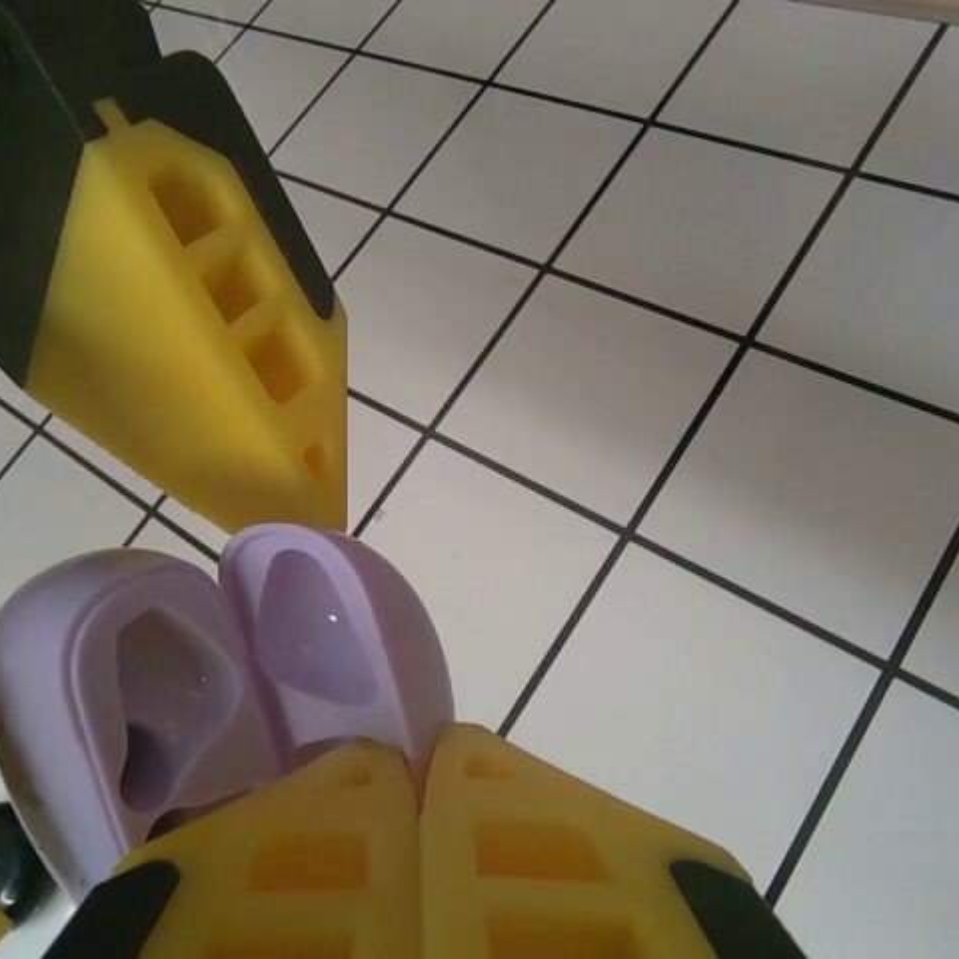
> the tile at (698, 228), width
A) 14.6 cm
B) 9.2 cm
B) 9.2 cm
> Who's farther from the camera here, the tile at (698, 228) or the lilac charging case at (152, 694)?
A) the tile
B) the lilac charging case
A) the tile
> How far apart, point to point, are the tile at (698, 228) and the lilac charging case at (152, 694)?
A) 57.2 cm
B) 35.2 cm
B) 35.2 cm
